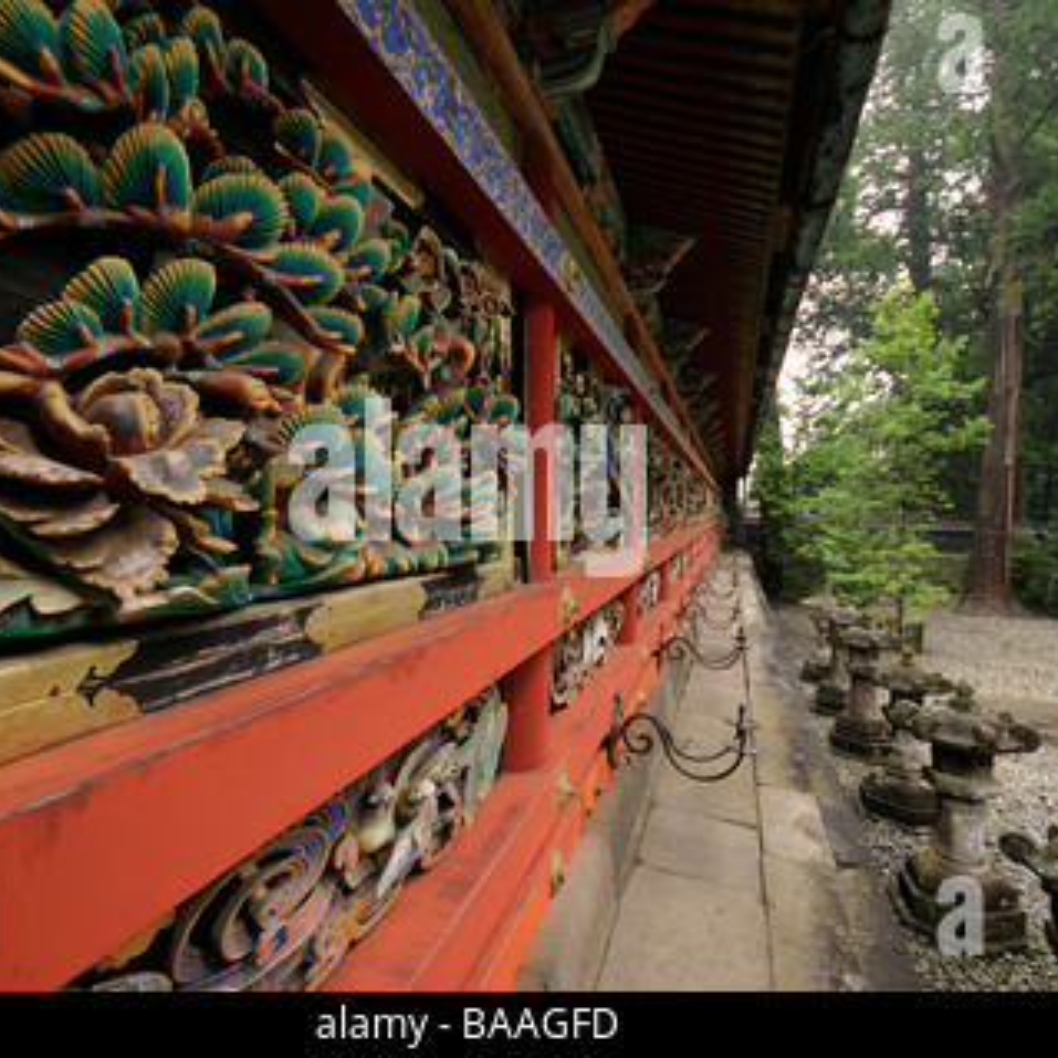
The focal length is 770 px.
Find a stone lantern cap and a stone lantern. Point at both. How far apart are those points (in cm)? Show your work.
Stone lantern cap: at (966, 724), depth ≈ 322.7 cm
Stone lantern: at (963, 820), depth ≈ 327.6 cm
Offset across the image ≈ 42.3 cm
Depth offset = 327.6 − 322.7 = 4.9 cm
Total distance = √(offset across the image² + depth offset²) = √(42.3² + 4.9²) = 42.6 cm
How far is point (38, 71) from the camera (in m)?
0.931
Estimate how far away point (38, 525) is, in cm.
92.1
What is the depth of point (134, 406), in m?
0.972
